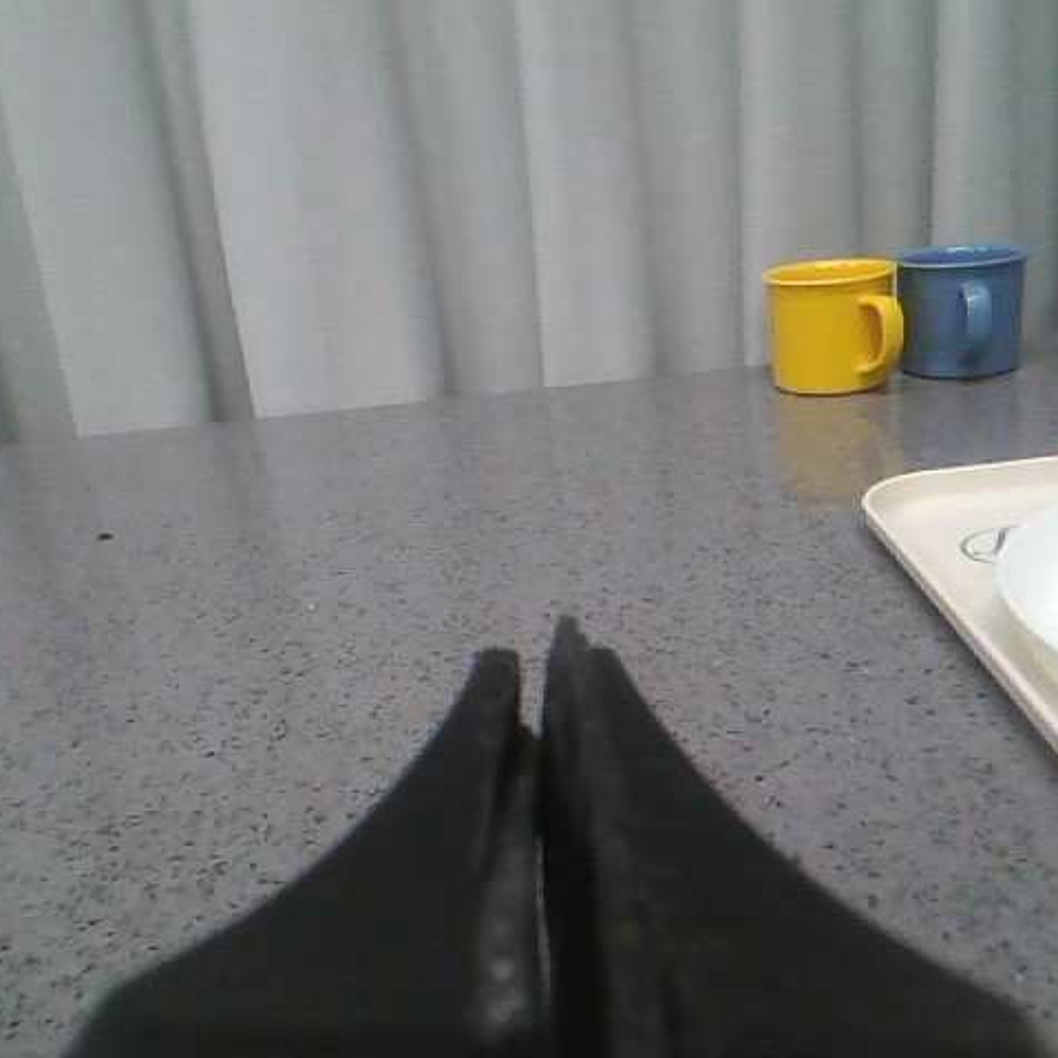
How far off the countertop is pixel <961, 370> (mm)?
0 mm
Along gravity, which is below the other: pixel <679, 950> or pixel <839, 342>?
pixel <839, 342>
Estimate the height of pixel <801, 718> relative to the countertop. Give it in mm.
0 mm
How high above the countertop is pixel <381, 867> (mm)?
122 mm
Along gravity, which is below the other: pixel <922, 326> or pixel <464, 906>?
pixel <922, 326>
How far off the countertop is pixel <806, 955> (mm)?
121 mm
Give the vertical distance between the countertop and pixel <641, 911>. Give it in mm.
121 mm
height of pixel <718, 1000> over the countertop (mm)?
123 mm
